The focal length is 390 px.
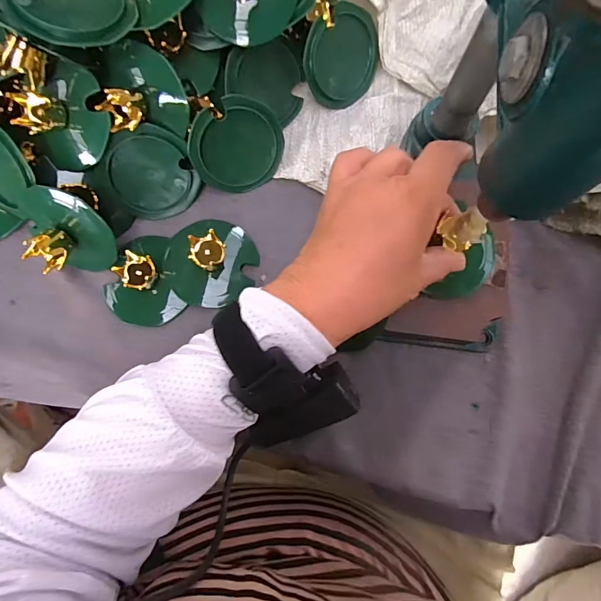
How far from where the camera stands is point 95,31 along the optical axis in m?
0.24

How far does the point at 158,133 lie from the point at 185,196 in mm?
52

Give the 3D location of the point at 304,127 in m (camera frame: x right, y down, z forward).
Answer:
(0.004, -0.155, 0.354)

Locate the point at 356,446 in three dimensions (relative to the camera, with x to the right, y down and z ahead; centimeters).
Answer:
(4.4, 11.5, 30.9)

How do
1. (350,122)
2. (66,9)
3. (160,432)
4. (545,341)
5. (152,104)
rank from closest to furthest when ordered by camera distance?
(160,432) < (66,9) < (152,104) < (545,341) < (350,122)

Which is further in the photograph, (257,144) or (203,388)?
(257,144)

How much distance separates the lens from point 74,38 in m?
0.24

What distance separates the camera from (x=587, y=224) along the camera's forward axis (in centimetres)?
33.1

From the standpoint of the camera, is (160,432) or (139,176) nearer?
(160,432)

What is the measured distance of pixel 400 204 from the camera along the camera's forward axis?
0.20m

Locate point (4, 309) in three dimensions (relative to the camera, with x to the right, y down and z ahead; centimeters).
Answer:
(-24.8, 0.7, 33.0)

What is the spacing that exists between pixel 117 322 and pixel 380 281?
0.723 feet

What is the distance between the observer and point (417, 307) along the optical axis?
0.964ft

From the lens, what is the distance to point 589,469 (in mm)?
303

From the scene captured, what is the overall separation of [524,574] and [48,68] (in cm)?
125.7

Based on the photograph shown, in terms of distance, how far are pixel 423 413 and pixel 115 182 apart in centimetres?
30.6

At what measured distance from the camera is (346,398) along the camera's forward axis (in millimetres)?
245

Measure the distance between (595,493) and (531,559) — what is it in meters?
0.86

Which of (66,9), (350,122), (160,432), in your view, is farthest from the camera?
(350,122)

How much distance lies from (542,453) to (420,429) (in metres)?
0.09

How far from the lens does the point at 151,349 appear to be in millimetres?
304

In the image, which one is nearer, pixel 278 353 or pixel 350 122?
pixel 278 353

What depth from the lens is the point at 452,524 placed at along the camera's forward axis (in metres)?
0.35
